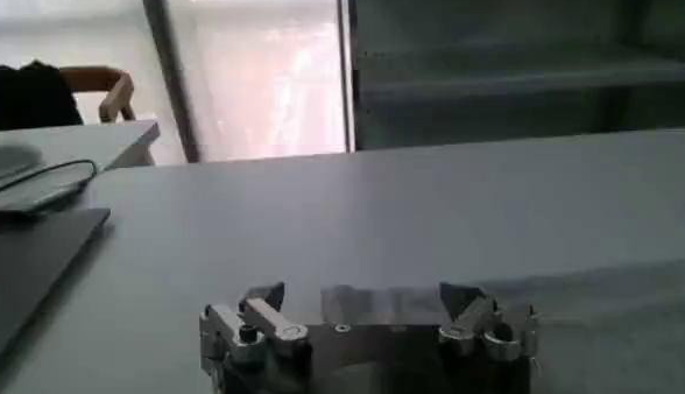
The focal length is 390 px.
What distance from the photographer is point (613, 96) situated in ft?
4.440

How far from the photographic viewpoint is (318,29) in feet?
4.710

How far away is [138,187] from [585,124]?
1531 mm

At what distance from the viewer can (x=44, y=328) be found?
0.861ft

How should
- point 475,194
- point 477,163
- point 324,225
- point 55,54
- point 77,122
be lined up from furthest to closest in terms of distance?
1. point 55,54
2. point 77,122
3. point 477,163
4. point 475,194
5. point 324,225

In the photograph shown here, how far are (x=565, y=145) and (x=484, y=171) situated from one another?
13.2cm

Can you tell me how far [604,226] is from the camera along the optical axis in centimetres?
32.1

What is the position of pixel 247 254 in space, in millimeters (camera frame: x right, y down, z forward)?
(-79, 48, 321)

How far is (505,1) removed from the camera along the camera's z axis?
1.232 meters

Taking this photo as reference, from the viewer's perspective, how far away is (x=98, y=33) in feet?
4.840

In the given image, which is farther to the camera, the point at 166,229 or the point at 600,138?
the point at 600,138

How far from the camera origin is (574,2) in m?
1.243

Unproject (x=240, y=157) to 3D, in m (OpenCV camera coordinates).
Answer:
(-0.454, -0.174, 1.708)

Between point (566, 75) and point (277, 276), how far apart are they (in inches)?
39.49

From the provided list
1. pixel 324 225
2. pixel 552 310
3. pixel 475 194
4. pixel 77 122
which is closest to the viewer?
pixel 552 310

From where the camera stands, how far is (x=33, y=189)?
453 mm

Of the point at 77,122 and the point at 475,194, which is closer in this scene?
the point at 475,194

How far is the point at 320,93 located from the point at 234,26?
0.409 metres

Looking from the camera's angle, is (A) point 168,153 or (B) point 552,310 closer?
(B) point 552,310

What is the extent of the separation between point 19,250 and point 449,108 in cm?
128.1

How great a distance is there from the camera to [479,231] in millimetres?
328

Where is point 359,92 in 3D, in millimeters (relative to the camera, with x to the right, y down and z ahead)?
(39, -242, 892)

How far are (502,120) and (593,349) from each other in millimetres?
1307
